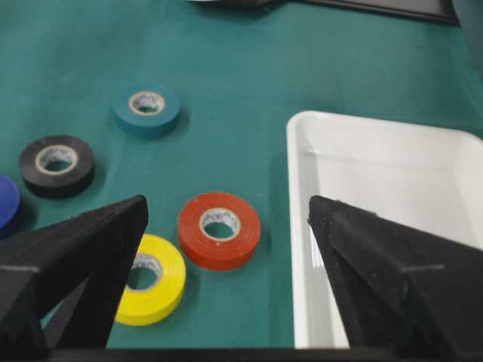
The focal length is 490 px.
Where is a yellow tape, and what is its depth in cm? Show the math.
Location: (143, 307)
Opposite edges: (142, 324), (169, 243)
Size in the image = √((169 − 142)² + (324 − 243)²) = 85 px
Real size ≈ 6.9 cm
Depth = focal length × real size / size in the image = 490 × 6.9 / 85 = 39.8 cm
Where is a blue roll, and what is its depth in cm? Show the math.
Location: (146, 109)
Opposite edges: (115, 111), (179, 111)
Size in the image = 179 − 115 = 64 px
Real size ≈ 6.5 cm
Depth = focal length × real size / size in the image = 490 × 6.5 / 64 = 49.8 cm
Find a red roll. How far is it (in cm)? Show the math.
Location: (212, 253)
Opposite edges: (178, 231), (259, 231)
Size in the image = 259 − 178 = 81 px
Real size ≈ 7.0 cm
Depth = focal length × real size / size in the image = 490 × 7.0 / 81 = 42.3 cm
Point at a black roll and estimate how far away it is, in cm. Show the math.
Location: (46, 181)
Opposite edges: (19, 166), (93, 166)
Size in the image = 93 − 19 = 74 px
Real size ≈ 6.4 cm
Depth = focal length × real size / size in the image = 490 × 6.4 / 74 = 42.4 cm
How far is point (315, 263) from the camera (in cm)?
43.1
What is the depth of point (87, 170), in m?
0.444
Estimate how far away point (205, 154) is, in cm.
49.7
